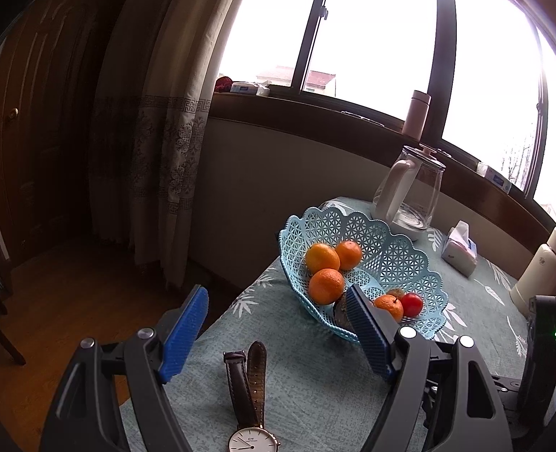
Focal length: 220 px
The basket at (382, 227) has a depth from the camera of 31.0 cm.
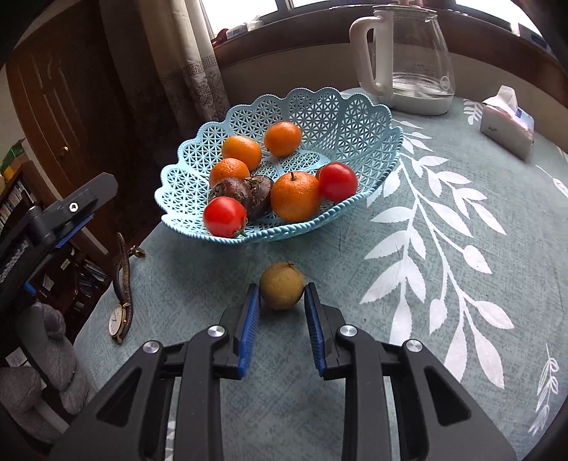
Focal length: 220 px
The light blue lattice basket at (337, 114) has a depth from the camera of 20.7 cm.
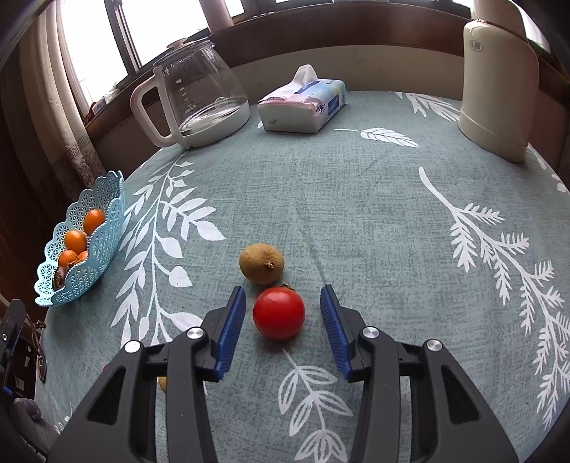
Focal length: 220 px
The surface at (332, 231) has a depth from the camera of 15.9 cm.
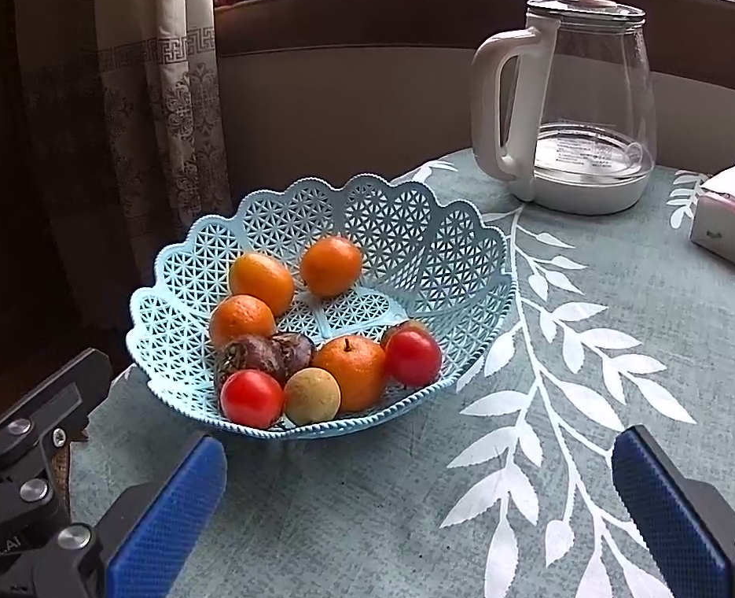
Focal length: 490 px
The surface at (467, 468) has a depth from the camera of 21.8 cm.
